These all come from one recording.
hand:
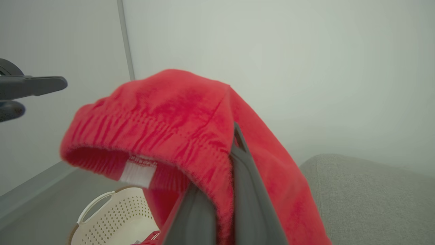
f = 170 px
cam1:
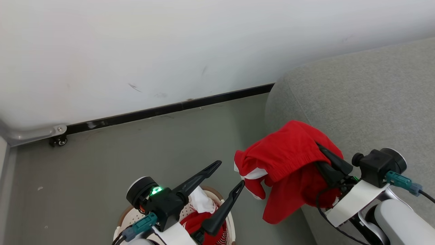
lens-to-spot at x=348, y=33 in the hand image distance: 0.52m
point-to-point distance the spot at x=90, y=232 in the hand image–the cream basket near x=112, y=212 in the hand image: 0.08m
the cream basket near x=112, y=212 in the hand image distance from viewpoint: 0.54m
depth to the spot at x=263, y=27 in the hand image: 0.62m
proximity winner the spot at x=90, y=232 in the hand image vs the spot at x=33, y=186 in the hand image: the spot at x=90, y=232 in the hand image
